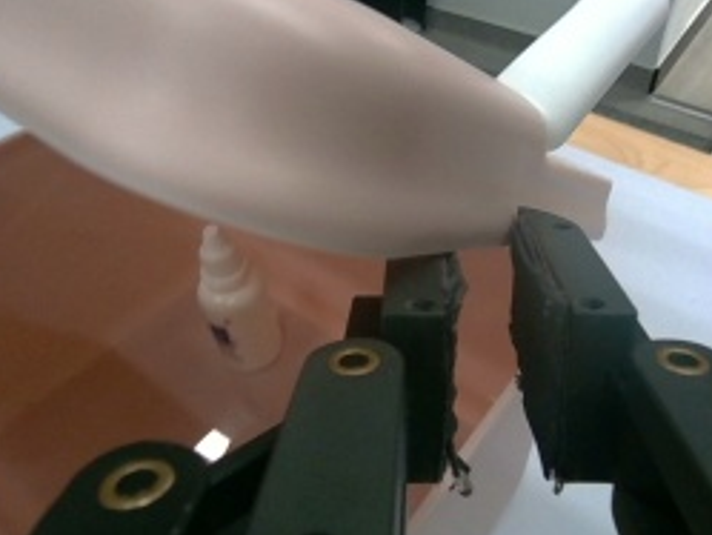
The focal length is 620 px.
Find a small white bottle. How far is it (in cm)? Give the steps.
Location: (238, 304)
Edge pixels: (205, 314), (262, 282)
Span in the image = √((262 - 205)² + (314 - 282)²) = 65 px
Real span ≈ 2.9 cm
Distance from the camera = focal length × real span / span in the image = 620 × 2.9 / 65 = 27.7 cm
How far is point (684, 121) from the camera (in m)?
1.643
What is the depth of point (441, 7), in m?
1.978
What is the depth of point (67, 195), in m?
0.267
